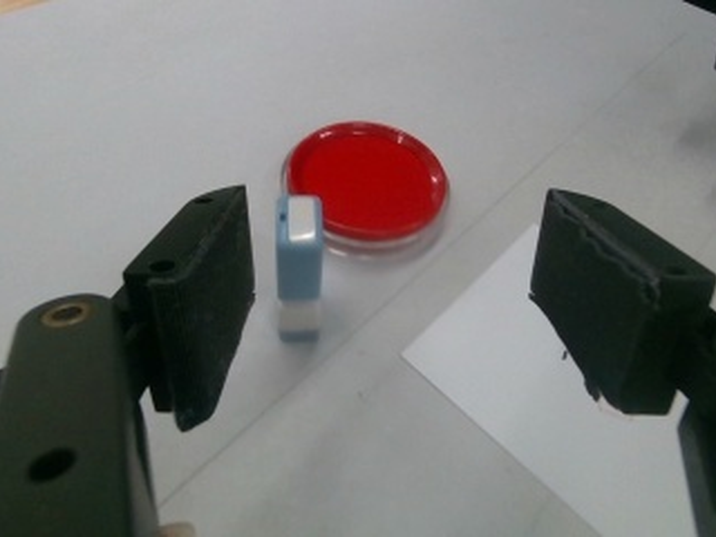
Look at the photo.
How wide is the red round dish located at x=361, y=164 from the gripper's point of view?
~0.075m

